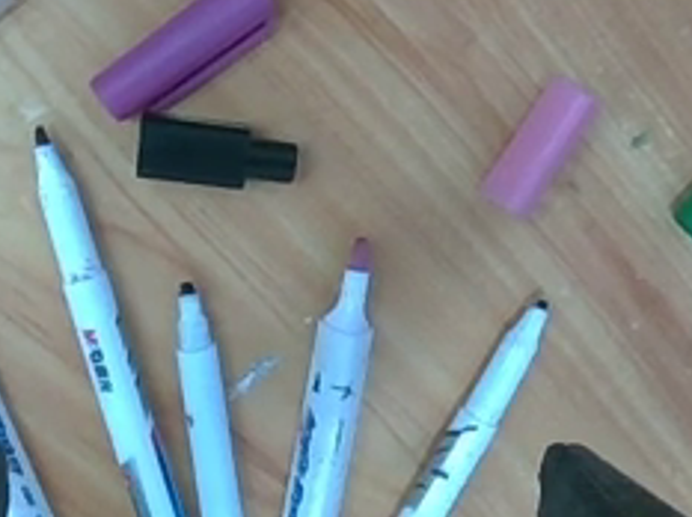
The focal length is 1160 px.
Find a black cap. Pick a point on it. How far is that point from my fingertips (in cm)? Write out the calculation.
Where the fingertips would meet: pixel (268, 478), depth ≈ 14.9 cm
Black cap: pixel (185, 153), depth ≈ 24.0 cm
Ahead = object depth - fingertip depth = 24.0 - 14.9 = 9.1 cm
Right of the fingertips ≈ -2.1 cm
Down from the fingertips ≈ -5.5 cm
Distance = sqrt(ahead^2 + right^2 + down^2) = sqrt(9.1^2 + (-2.1)^2 + (-5.5)^2) = 10.8 cm
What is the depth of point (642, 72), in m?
0.258
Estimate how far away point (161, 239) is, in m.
0.256
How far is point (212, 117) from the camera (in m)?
0.250
